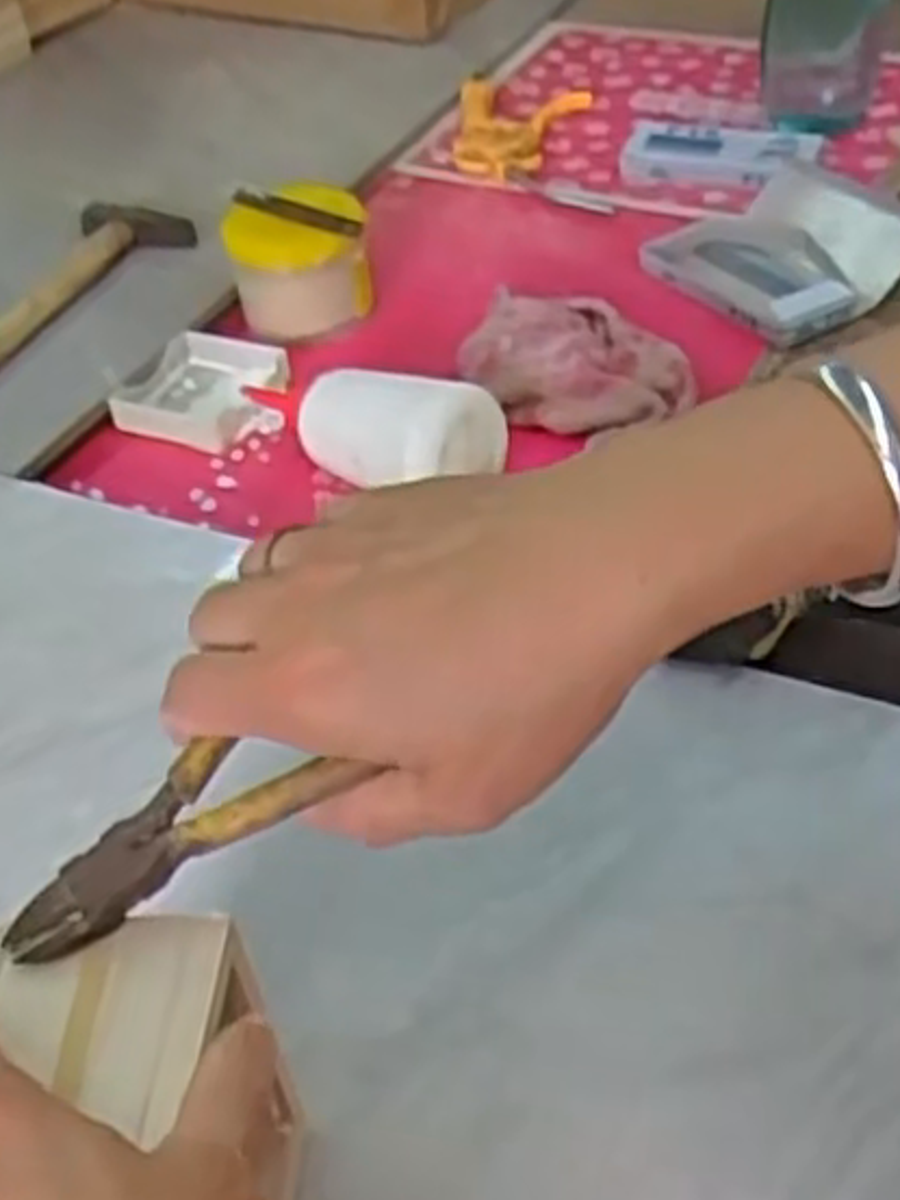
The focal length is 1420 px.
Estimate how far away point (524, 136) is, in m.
0.98
